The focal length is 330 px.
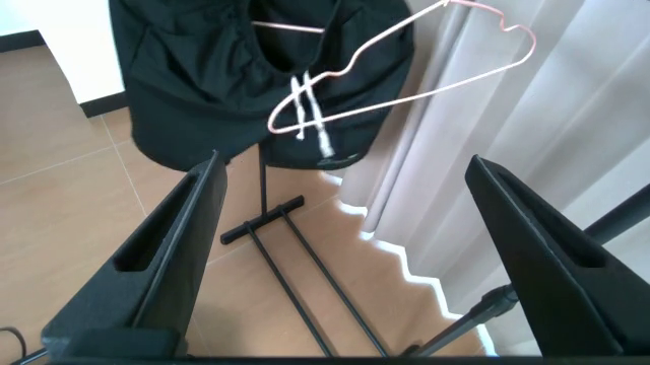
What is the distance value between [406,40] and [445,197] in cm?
67.7

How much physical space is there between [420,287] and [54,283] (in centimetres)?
141.2

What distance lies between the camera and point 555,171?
2.507 feet

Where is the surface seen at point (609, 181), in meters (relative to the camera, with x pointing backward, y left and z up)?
(-0.661, -0.592, 0.003)

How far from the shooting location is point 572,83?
655mm

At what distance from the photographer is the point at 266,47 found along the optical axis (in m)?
0.53

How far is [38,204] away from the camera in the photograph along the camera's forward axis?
1.38 meters

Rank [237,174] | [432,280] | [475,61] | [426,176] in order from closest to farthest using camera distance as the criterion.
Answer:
1. [475,61]
2. [426,176]
3. [432,280]
4. [237,174]

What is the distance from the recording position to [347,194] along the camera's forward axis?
4.997ft

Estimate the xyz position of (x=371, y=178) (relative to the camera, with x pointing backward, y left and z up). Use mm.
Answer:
(-1390, -210, 20)

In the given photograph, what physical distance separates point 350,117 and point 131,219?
1206 mm

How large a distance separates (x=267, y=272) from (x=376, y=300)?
451 millimetres

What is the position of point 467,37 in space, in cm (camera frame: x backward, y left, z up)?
(-75.7, -34.1, 34.2)

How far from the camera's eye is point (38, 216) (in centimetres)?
134.8

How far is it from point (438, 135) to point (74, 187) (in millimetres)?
1538

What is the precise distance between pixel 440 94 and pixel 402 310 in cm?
85.2

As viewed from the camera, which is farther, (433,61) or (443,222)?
(443,222)

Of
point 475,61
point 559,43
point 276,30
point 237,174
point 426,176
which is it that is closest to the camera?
point 276,30

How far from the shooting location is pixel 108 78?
1.64 meters

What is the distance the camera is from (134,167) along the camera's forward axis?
5.158ft

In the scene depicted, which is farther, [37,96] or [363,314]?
[37,96]

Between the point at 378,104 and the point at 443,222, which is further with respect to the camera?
the point at 443,222

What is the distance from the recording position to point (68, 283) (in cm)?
120.8
